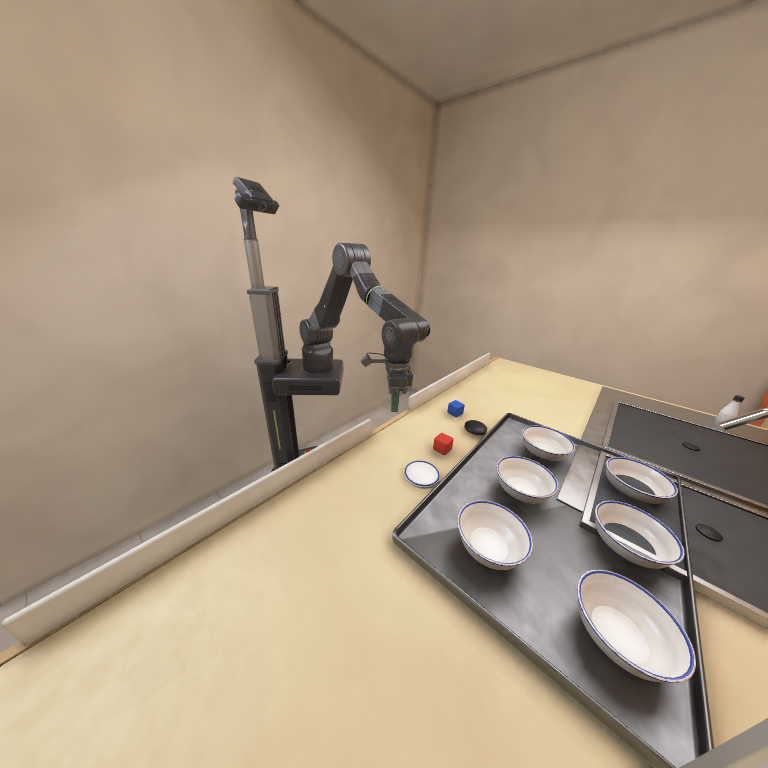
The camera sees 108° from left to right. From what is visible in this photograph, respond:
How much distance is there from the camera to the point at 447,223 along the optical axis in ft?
7.726

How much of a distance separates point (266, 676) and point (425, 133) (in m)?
2.995

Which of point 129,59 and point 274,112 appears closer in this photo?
point 129,59

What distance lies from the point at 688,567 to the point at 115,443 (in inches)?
80.97

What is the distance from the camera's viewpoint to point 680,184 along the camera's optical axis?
1471 mm

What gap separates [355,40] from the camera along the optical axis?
152.0 cm

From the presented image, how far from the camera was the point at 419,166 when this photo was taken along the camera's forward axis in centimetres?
220.7

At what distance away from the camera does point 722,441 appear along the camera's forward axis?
38.78 inches

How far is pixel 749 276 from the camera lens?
141.3 centimetres

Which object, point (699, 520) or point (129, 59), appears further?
point (129, 59)

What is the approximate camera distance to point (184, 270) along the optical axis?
4.278ft

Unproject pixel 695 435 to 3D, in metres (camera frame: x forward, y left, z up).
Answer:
(1.013, -1.147, -0.190)

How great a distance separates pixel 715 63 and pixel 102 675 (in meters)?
2.915

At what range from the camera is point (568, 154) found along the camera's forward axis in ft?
5.659

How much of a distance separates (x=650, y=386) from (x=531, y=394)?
3.798ft

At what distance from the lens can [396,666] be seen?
43.1 cm

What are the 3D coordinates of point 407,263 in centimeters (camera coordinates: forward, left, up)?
(247.4, -21.1, 108.4)

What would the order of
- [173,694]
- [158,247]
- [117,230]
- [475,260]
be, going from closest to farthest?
[173,694]
[117,230]
[158,247]
[475,260]

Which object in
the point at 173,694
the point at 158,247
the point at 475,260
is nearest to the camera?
the point at 173,694

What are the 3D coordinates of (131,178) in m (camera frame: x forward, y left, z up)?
(1.088, 0.999, 0.813)

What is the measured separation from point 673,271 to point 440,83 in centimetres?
191.9

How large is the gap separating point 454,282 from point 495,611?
2416 mm

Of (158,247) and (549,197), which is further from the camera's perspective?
(549,197)
